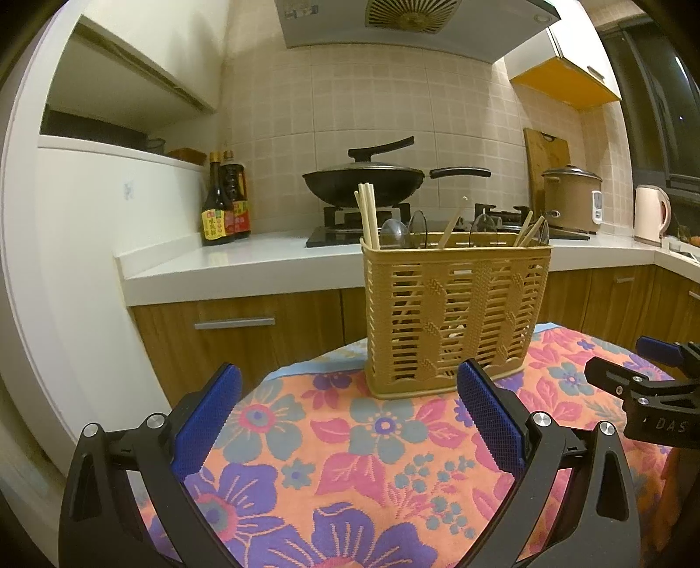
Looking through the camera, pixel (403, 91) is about 803 millimeters away.
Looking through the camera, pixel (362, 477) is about 161 millimeters away.
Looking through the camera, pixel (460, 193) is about 942 millimeters away.
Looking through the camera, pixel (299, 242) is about 552 millimeters away.
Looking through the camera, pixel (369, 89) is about 795 millimeters away.
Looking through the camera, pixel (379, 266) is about 201 millimeters away.
